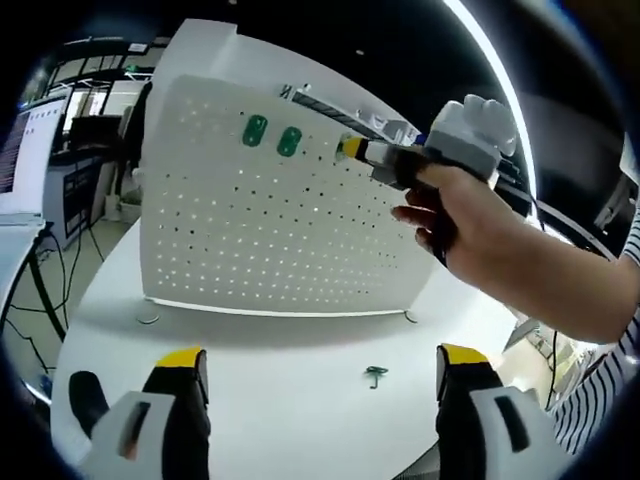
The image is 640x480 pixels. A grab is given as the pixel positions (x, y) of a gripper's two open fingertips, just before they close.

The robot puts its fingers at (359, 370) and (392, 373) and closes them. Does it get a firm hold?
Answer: Yes

